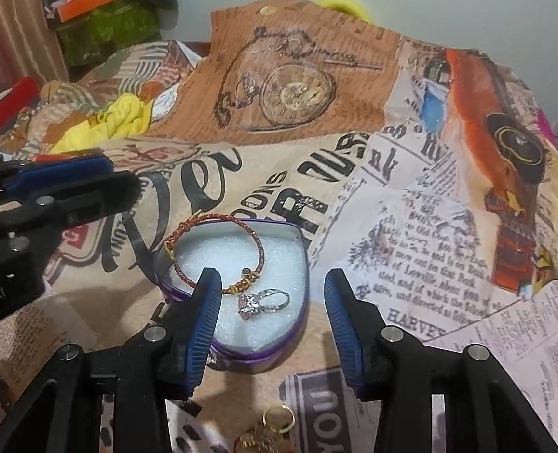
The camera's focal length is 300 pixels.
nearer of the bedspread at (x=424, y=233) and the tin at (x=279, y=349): the tin
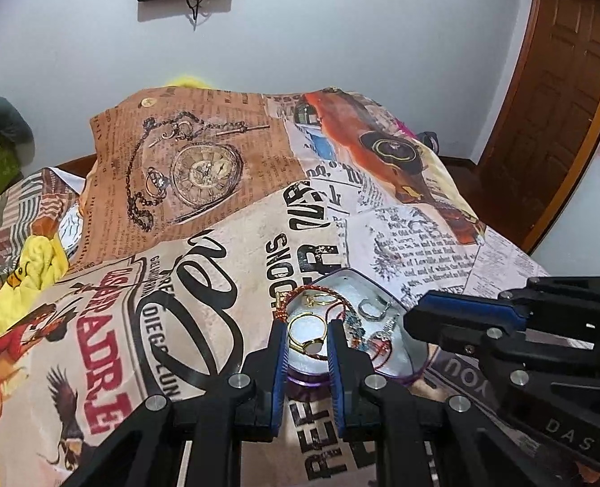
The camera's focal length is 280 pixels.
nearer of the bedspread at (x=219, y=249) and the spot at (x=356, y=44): the bedspread at (x=219, y=249)
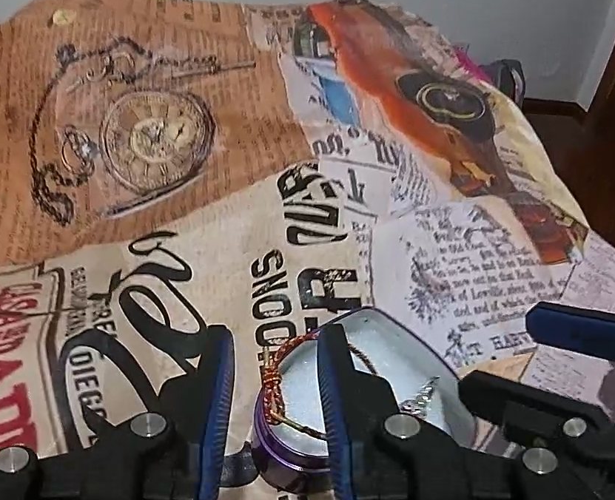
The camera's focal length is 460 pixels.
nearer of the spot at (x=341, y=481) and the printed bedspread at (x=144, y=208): the spot at (x=341, y=481)
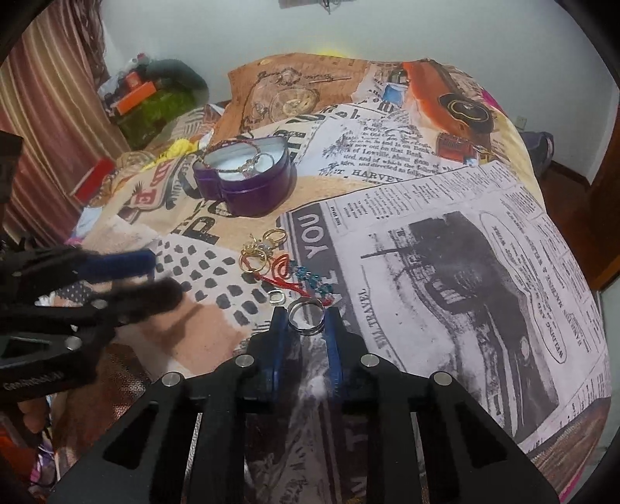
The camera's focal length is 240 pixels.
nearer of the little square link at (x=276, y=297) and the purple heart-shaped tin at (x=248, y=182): the little square link
